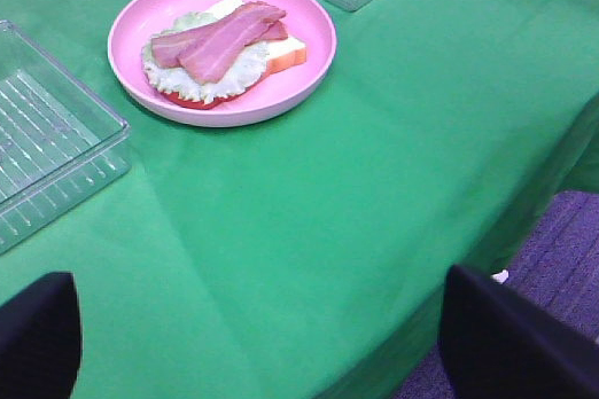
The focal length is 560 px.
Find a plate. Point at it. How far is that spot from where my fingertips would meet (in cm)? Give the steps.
Where the fingertips would meet: at (257, 308), depth ≈ 12.1 cm
Plate: at (154, 9), depth ≈ 57.1 cm
Forward = object depth − fingertip depth = 57.1 − 12.1 = 45.0 cm
Right of the fingertips ≈ -10.4 cm
Down from the fingertips ≈ -18.3 cm
Straight-line distance = √(forward² + right² + down²) = √(45.0² + (-10.4)² + (-18.3)²) = 49.7 cm
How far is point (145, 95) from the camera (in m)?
0.48
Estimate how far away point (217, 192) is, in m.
0.45
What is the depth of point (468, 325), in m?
0.11
